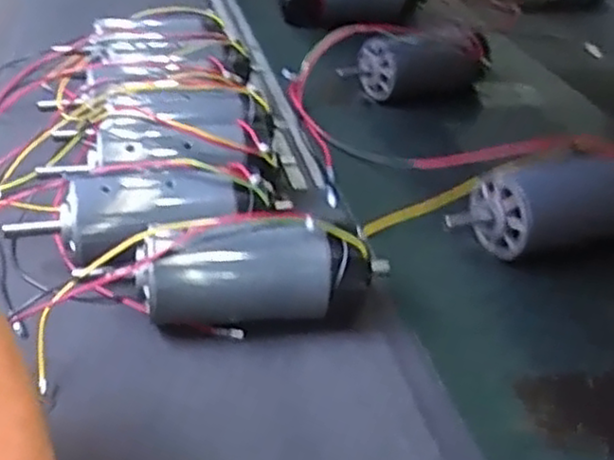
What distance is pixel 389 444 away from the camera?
0.481 metres

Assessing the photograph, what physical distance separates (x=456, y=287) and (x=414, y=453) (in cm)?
19.0

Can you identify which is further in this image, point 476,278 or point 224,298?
point 476,278

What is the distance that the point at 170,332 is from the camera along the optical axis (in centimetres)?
54.3

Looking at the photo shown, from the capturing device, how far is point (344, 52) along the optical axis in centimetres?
93.0

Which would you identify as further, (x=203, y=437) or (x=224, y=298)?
(x=224, y=298)

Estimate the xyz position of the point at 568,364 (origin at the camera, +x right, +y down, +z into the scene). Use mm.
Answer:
(201, 103, 582)

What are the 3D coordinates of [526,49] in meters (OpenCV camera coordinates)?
(0.359, -0.296, 1.202)

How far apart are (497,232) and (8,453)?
47.6 cm

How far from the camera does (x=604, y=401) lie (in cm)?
55.3

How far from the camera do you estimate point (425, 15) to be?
1202 millimetres

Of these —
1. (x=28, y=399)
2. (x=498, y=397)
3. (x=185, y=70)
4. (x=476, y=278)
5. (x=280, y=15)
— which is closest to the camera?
(x=28, y=399)

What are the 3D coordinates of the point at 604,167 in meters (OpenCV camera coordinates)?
(0.278, -0.059, 0.698)

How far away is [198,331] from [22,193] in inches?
8.58

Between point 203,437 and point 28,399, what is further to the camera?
point 203,437

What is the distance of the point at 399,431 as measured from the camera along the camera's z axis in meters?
0.488

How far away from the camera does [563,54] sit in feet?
3.762

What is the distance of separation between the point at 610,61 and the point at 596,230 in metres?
0.548

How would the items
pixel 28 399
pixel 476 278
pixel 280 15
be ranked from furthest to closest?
pixel 280 15 → pixel 476 278 → pixel 28 399

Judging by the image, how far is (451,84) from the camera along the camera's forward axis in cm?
99.9

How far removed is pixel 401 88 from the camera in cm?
105.0

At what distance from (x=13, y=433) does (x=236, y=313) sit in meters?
0.252

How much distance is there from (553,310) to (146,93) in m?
0.444
